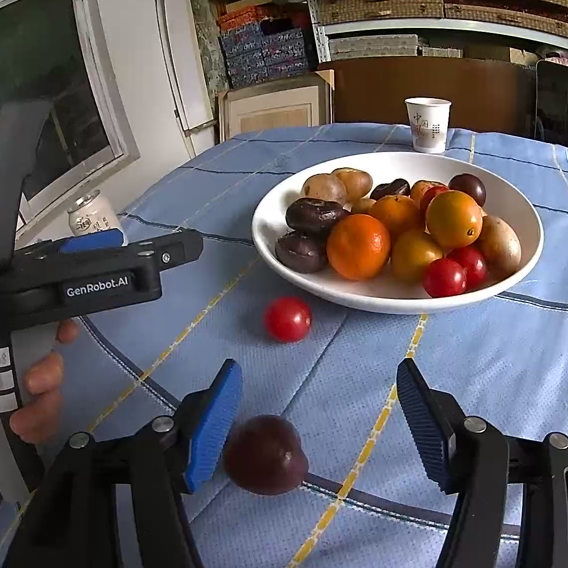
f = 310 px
If the red tomato at (x=444, y=276) were exchanged with the cherry tomato at (x=287, y=316), would the red tomato at (x=444, y=276) have to travel leftward in the camera's view? -> yes
If you edit the photo so the cherry tomato at (x=287, y=316) and the red tomato at (x=444, y=276) trade places, would the cherry tomato at (x=287, y=316) then be on the right or left of the red tomato at (x=444, y=276)? -> right
